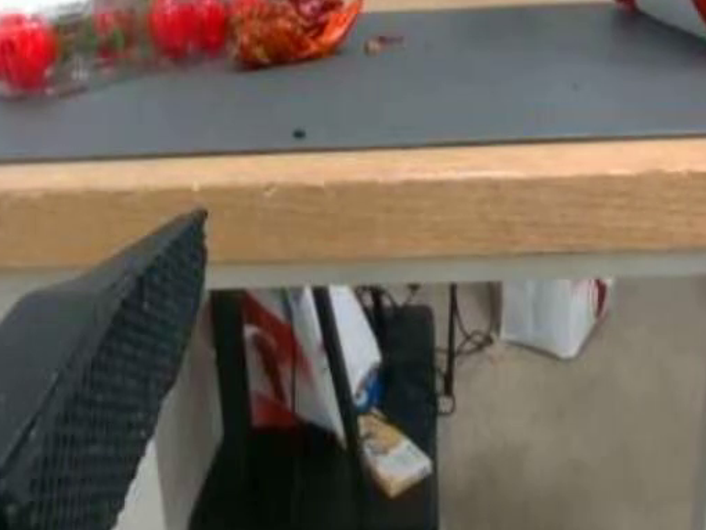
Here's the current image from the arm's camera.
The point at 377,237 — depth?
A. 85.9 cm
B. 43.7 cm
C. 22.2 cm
C
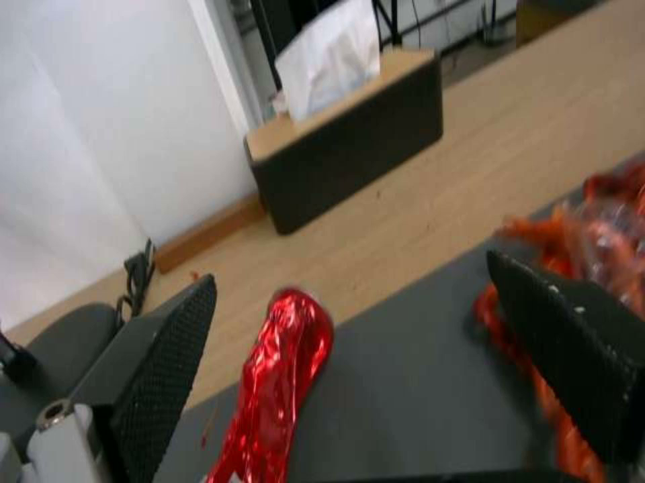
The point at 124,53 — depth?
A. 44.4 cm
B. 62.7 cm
A
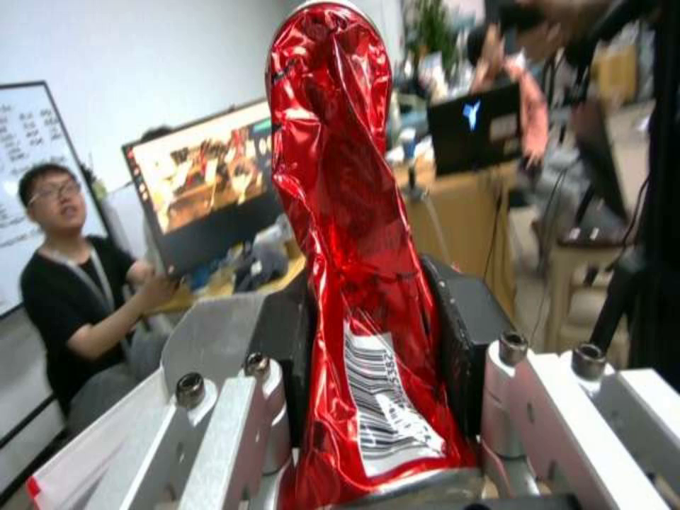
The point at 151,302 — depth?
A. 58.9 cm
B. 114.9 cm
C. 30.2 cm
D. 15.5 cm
B
